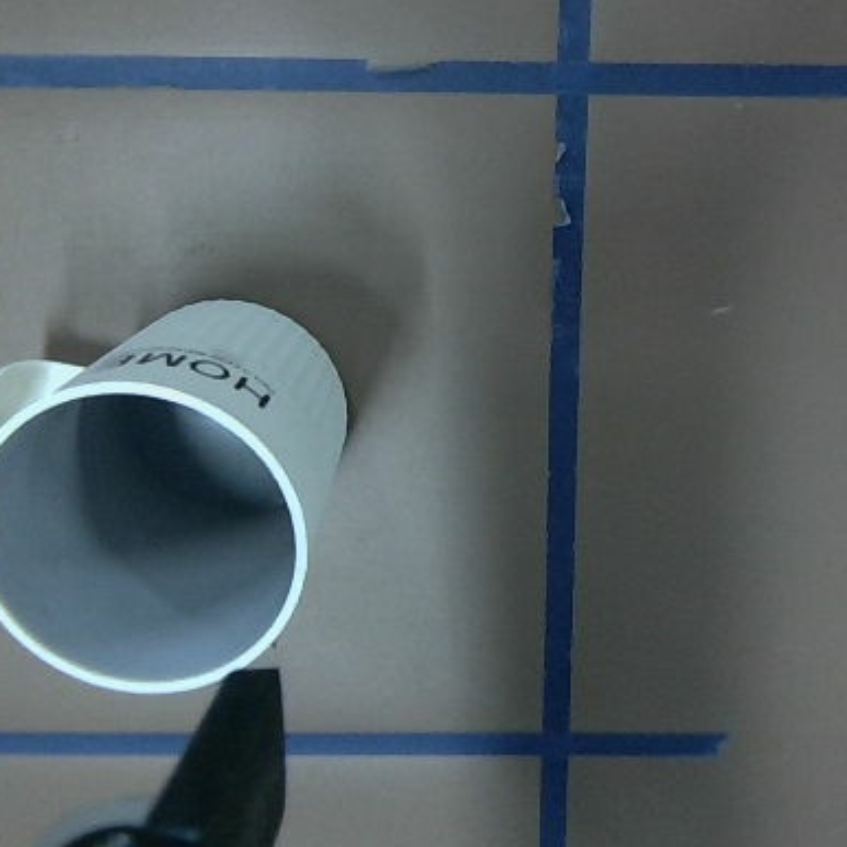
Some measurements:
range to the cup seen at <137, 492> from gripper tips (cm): 21.4
